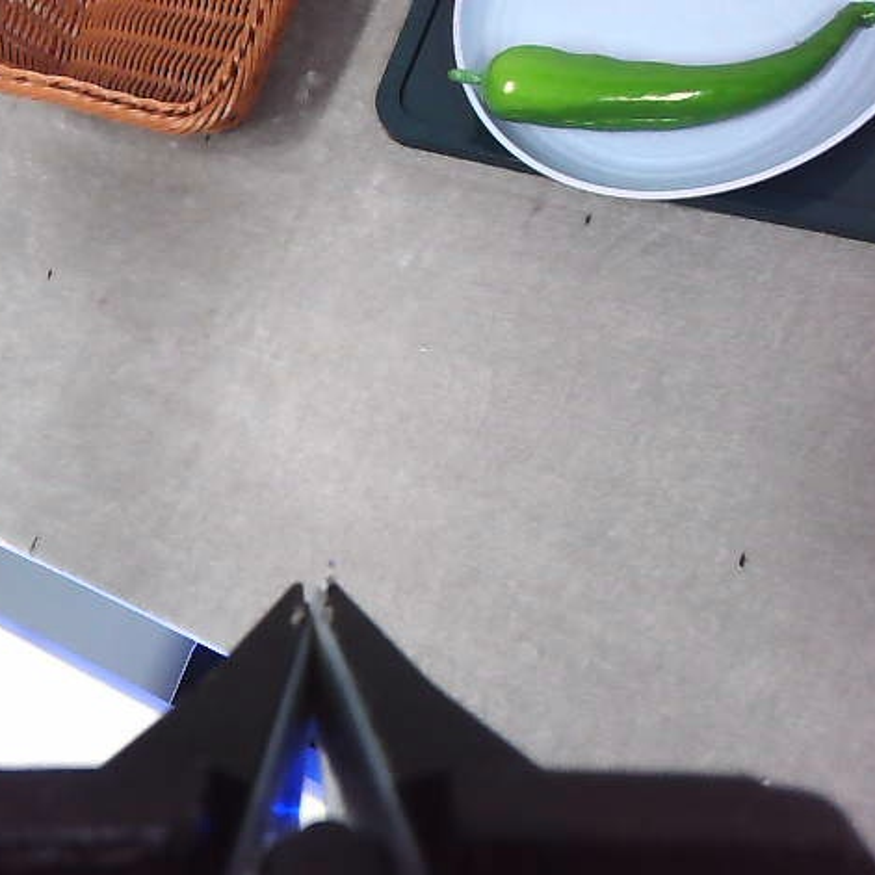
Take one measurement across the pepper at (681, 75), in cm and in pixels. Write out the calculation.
Actual size: about 14.4 cm
Edge pixels: (485, 101), (833, 56)
Size in the image = sqrt((833 - 485)^2 + (101 - 56)^2) = 351 px
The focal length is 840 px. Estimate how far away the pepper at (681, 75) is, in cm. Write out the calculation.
Distance from the camera = focal length * actual size / size in the image = 840 * 14.4 / 351 = 34.5 cm
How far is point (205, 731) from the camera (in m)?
0.085
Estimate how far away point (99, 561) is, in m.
0.446
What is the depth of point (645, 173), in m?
0.374
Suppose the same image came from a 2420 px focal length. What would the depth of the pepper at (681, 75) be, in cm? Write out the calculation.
Distance from the camera = focal length * actual size / size in the image = 2420 * 14.4 / 351 = 99.3 cm
